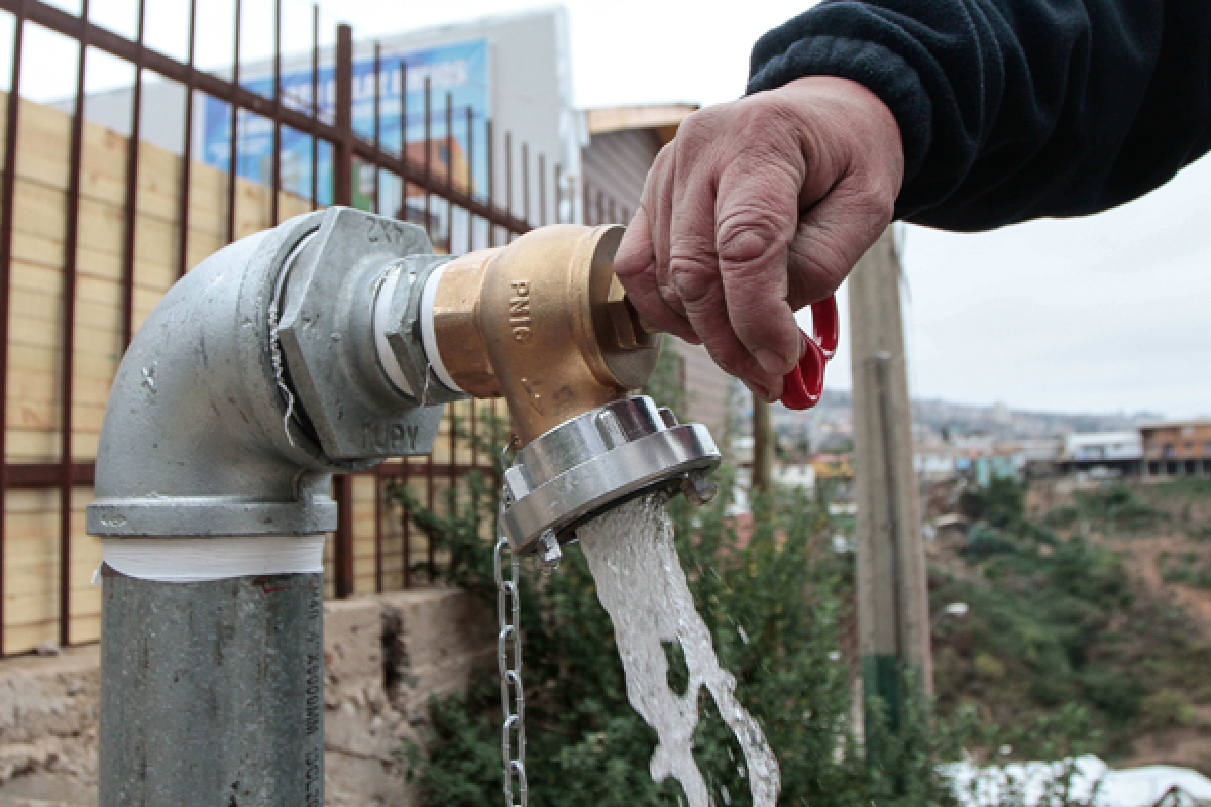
the metal coupling z distance from camera - 45.5 cm
real distance the white tape on pipe @ (212, 557) to the pipe elbow @ (212, 412) - 6.0 cm
camera depth of the pipe elbow - 49.6 cm
the white tape on pipe @ (212, 557) camera depth - 48.7 cm
